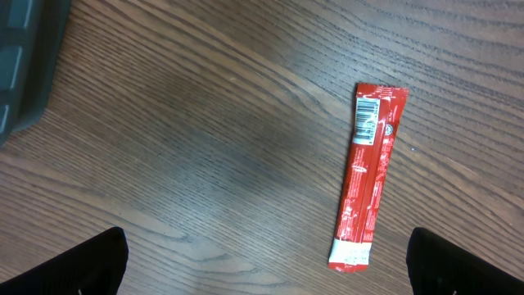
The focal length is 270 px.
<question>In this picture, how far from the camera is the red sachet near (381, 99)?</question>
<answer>18.7 cm</answer>
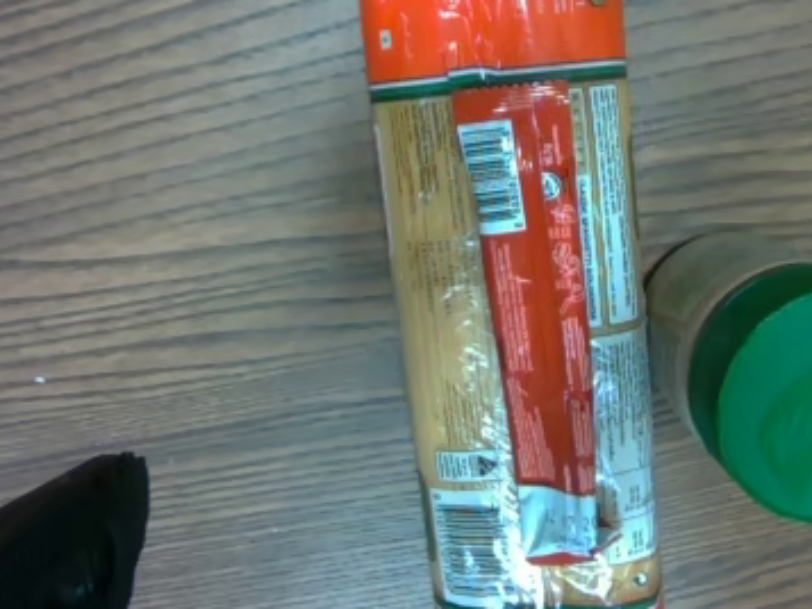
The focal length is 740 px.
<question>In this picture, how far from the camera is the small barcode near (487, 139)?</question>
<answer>21.3 cm</answer>
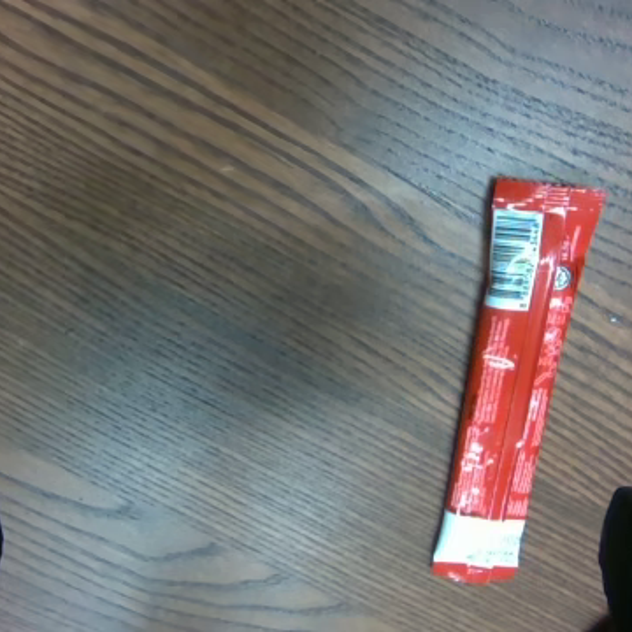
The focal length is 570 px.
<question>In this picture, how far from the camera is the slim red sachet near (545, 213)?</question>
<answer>18.7 cm</answer>
